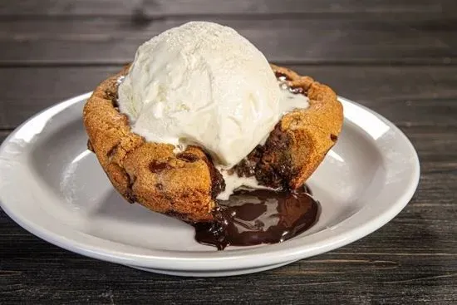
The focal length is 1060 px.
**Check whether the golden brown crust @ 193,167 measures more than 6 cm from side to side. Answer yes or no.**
yes

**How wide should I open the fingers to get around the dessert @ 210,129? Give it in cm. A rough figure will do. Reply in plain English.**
The breadth of the dessert @ 210,129 is about 10 cm.

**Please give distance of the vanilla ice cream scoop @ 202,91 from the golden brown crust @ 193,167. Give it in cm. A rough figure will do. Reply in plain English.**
The vanilla ice cream scoop @ 202,91 and the golden brown crust @ 193,167 are 3 cm apart.

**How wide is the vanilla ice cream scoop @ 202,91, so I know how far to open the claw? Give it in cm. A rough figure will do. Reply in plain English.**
In reality, the vanilla ice cream scoop @ 202,91 is 6 cm wide.

